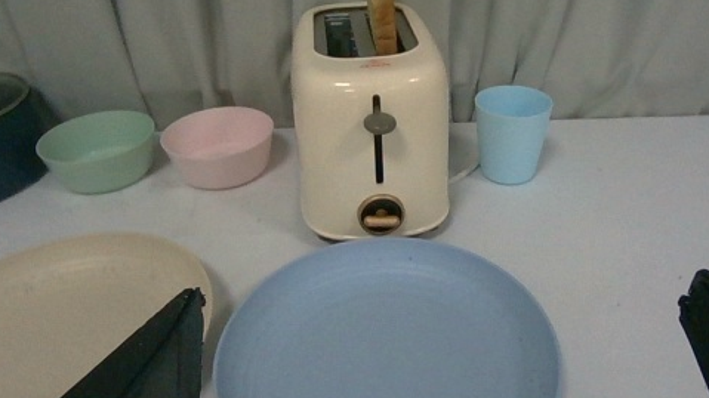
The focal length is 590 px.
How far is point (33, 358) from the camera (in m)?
0.417
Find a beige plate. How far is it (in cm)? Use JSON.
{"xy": [33, 346], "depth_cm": 42.6}
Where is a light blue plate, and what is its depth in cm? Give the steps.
Location: (387, 372)
Opposite edges: (215, 372), (560, 372)
Span in pixels = 560 - 215 = 345 px
Physical span: about 22.2 cm
Depth = focal length * physical span / span in pixels = 590 * 22.2 / 345 = 38.0 cm
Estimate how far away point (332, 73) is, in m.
0.460
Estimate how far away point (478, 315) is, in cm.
43.9
